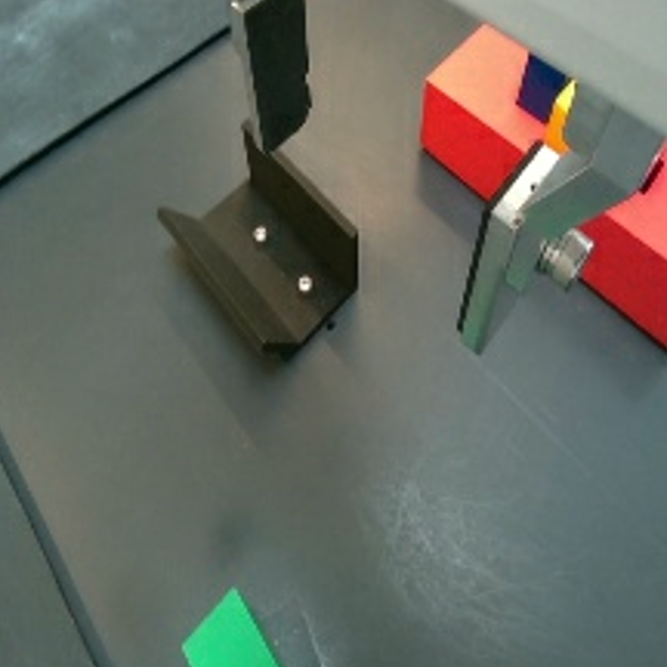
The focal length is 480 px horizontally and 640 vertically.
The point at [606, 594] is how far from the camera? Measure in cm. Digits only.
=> 27.1
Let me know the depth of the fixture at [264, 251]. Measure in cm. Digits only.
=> 36.8
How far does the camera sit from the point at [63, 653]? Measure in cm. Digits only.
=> 25.3
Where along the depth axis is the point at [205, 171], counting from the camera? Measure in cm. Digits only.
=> 41.3
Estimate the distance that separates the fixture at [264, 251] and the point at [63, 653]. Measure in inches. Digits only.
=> 8.8
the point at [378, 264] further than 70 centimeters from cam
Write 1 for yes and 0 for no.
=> 0
